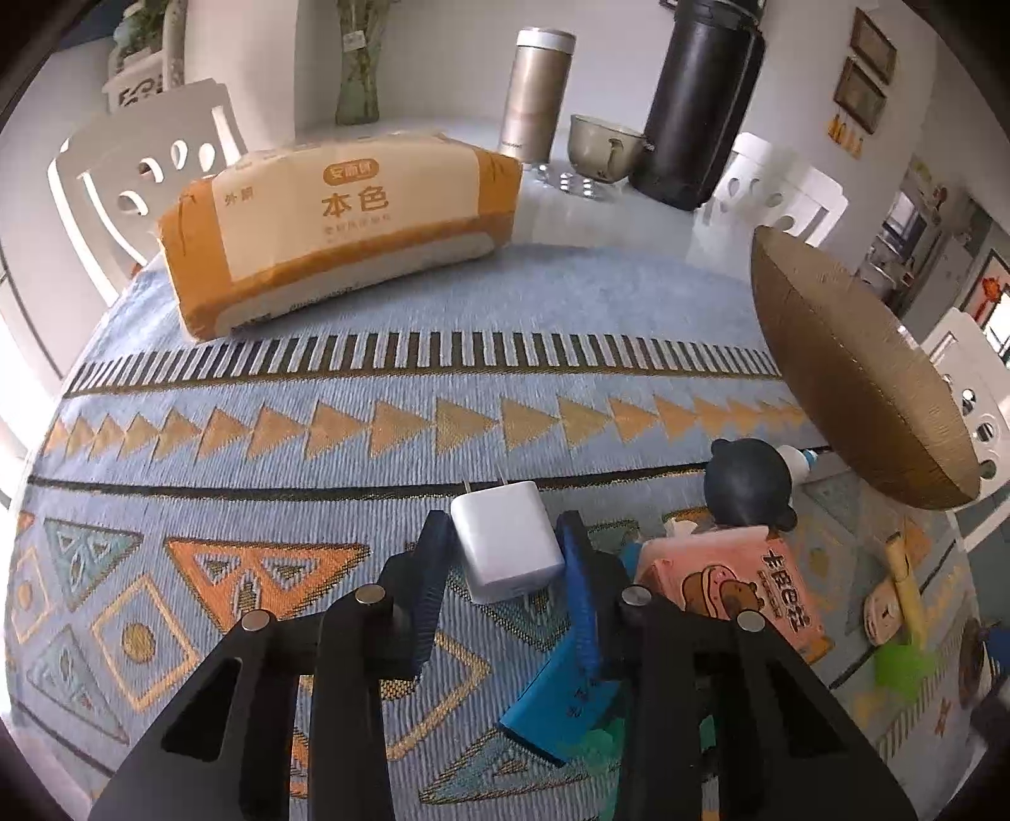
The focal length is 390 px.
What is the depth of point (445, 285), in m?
0.215
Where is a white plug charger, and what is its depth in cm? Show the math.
Pixel: (505, 544)
Edges: (461, 554), (552, 528)
Size in pixels = √((552 − 461)² + (554 − 528)²) = 95 px
True size ≈ 2.7 cm
Depth = focal length × true size / size in pixels = 390 × 2.7 / 95 = 11.1 cm
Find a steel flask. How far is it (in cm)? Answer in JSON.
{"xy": [537, 95], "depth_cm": 33.3}
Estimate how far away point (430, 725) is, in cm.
8.8
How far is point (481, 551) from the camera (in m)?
0.102
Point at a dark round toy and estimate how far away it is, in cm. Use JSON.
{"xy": [748, 484], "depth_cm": 12.5}
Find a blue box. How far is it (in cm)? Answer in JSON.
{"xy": [562, 708], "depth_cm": 8.6}
